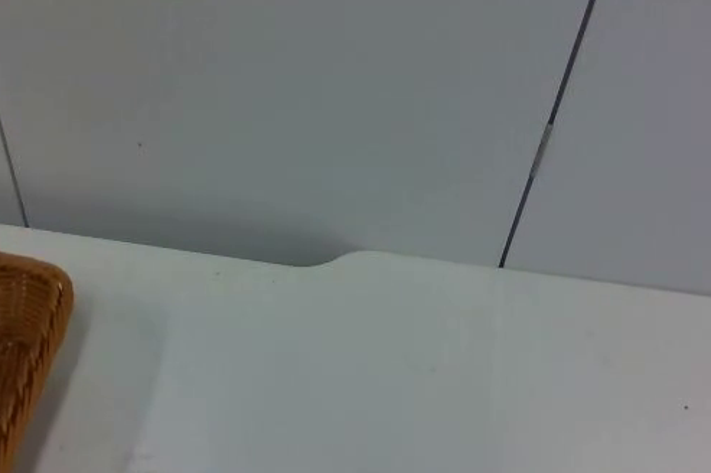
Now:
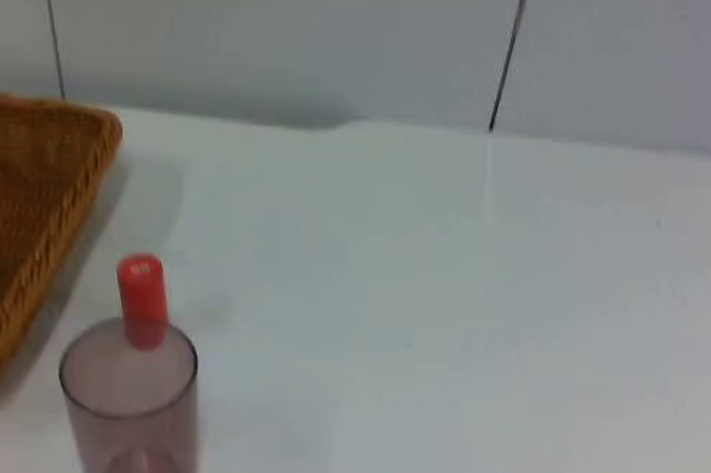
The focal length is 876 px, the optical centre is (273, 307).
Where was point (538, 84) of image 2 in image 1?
[554, 227]
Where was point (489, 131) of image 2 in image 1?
[499, 268]
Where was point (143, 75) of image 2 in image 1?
[111, 199]
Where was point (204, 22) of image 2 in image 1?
[175, 154]
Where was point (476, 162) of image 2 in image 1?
[482, 313]
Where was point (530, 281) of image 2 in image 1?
out of view
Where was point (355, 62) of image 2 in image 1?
[347, 198]
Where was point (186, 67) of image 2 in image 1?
[158, 193]
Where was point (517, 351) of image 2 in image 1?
out of view
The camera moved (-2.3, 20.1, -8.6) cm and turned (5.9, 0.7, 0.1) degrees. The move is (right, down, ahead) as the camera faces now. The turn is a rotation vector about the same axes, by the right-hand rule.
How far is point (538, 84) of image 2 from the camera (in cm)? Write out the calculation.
In image 1: (554, 227)
Lens distortion: small
With the camera's turn undone = (554, 227) rotated by (-5.9, -0.7, -0.1) degrees = (541, 317)
Shift in y = 317 - 84 = 233 px
Pixels from centre = 317 - 307 = 10 px
Depth = (focal length * move down - pixels from centre * move ahead) / shift = (876 * 20.1 - 10 * (-8.6)) / 233 = (17607.6 - (-86)) / 233 = 17693.6 / 233 = 75.9 cm
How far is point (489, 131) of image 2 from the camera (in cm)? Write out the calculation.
In image 1: (499, 268)
Lens distortion: small
With the camera's turn undone = (499, 268) rotated by (-5.9, -0.7, -0.1) degrees = (488, 358)
Shift in y = 358 - 131 = 227 px
Pixels from centre = 358 - 307 = 51 px
Depth = (focal length * move down - pixels from centre * move ahead) / shift = (876 * 20.1 - 51 * (-8.6)) / 227 = (17607.6 - (-438.6)) / 227 = 18046.2 / 227 = 79.5 cm
